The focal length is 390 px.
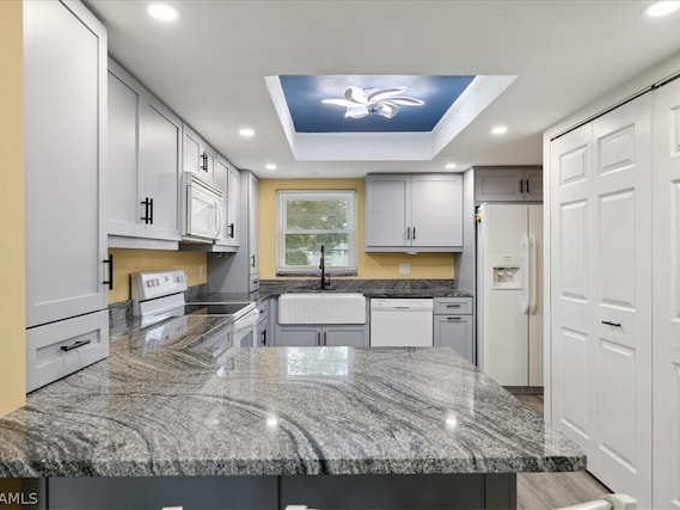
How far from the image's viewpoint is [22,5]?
3.36ft

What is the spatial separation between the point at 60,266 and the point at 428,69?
1739mm

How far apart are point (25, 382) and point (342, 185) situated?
3.90 m

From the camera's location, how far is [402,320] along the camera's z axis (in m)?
4.12

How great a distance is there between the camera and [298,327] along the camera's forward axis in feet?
13.6

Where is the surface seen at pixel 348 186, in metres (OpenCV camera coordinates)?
(0.10, -0.82, 4.64)

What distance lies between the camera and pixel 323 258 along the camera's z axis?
456cm

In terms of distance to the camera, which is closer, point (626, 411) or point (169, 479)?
point (169, 479)

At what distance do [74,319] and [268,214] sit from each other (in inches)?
137

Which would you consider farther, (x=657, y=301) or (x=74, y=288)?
(x=657, y=301)

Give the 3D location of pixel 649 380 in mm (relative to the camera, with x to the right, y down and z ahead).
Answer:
(1481, 601, 1870)

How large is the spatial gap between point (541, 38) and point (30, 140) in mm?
1851

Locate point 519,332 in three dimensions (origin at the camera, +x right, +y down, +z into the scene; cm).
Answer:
(171, 74, 372)

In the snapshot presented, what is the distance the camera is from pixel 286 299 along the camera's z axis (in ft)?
13.5

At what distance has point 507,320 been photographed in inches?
147

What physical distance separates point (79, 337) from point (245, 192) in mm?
2991

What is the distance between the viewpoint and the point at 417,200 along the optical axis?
429cm

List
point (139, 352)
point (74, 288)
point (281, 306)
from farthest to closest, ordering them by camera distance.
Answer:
point (281, 306) → point (139, 352) → point (74, 288)

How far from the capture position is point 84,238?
129cm

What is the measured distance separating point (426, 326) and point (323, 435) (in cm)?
343

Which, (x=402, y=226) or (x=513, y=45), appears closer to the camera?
(x=513, y=45)

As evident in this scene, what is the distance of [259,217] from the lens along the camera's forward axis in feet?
15.3

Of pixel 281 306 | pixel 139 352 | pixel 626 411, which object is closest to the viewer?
pixel 139 352
